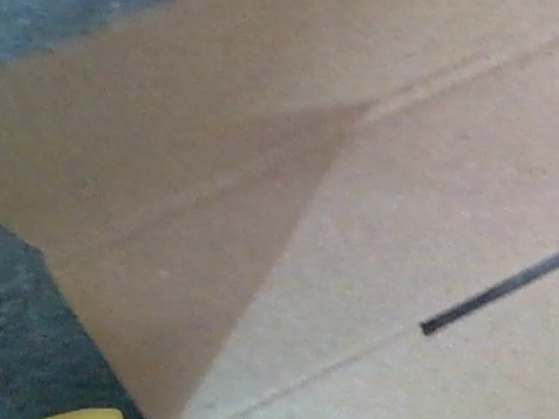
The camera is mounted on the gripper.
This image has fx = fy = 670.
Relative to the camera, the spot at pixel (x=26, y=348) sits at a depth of 6.2in.
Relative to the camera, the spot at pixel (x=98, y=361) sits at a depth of 6.5in.
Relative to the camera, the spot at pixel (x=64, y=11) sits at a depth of 5.6in.
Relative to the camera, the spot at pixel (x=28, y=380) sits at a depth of 6.3in.
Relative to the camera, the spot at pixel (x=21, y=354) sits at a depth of 6.2in.
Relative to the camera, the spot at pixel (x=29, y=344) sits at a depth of 6.2in.
